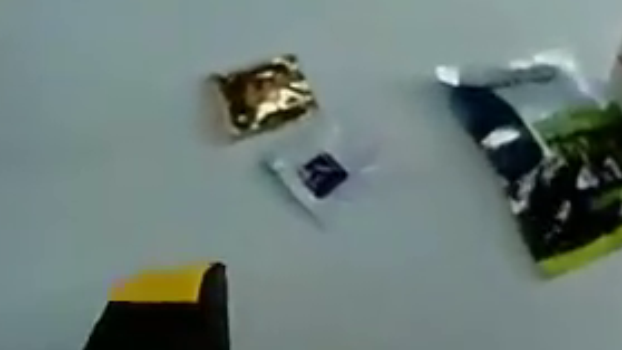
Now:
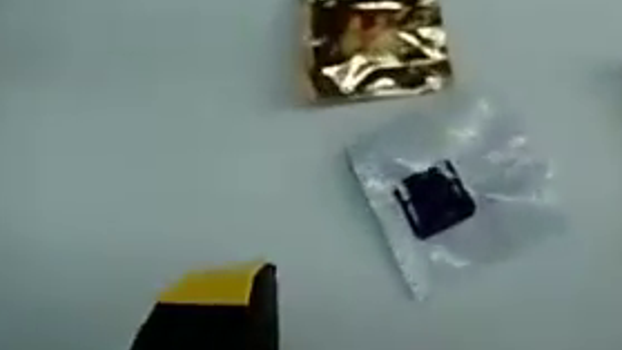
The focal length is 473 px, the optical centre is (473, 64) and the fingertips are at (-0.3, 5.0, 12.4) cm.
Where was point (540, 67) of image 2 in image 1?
[371, 92]
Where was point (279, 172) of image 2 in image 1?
[216, 187]
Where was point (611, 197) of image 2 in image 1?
[429, 156]
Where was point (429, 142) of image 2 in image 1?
[313, 144]
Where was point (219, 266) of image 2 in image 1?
[170, 267]
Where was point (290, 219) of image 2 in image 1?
[229, 212]
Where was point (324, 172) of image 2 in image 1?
[252, 174]
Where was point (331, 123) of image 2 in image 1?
[249, 147]
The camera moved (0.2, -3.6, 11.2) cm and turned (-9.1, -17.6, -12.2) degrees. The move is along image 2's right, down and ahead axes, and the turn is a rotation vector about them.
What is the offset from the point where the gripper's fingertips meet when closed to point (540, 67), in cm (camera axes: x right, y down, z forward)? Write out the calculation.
Match in image 1: (371, 92)
Lens distortion: small
Corrected for the turn = (371, 92) rotated by (9.1, 17.6, 12.2) degrees = (521, 10)
Shift in y = 10 - 67 = -57 px
Pixels from centre = 10 - 64 = -54 px
Depth = (focal length * move down - pixels from centre * move ahead) / shift = (473 * (-3.6) - (-54) * 11.2) / (-57) = (-1702.8 - (-604.8)) / (-57) = -1098 / (-57) = 19.3 cm
Right of the camera = (x - centre x) * depth / focal length = (540 - 473) * 19.3 / 473 = 2.7 cm
Down from the camera = (y - centre y) * depth / focal length = (67 - 64) * 19.3 / 473 = 0.1 cm
From the fingertips = (right, down, depth) - fingertips = (2.7, 0.1, 19.3) - (-0.3, 5.0, 12.4) = (3.0, -4.9, 6.9) cm
Would closing now pinch that exact spot? no
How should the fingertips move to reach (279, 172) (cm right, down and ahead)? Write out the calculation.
Match in image 1: (216, 187)
Lens distortion: large, but it mostly cancels out here
Corrected for the turn = (216, 187) rotated by (9.1, 17.6, 12.2) degrees = (374, 65)
Shift in y = 65 - 172 = -107 px
Pixels from centre = 65 - 64 = 1 px
Depth = (focal length * move down - pixels from centre * move ahead) / shift = (473 * (-3.6) - 1 * 11.2) / (-107) = (-1702.8 - 11.2) / (-107) = -1714 / (-107) = 16.0 cm
Right of the camera: about -7.1 cm
Down from the camera: about 4.0 cm
From the fingertips = (right, down, depth) - fingertips = (-7.1, 4.0, 16.0) - (-0.3, 5.0, 12.4) = (-6.8, -1.0, 3.6) cm
Would closing now pinch that exact spot? no
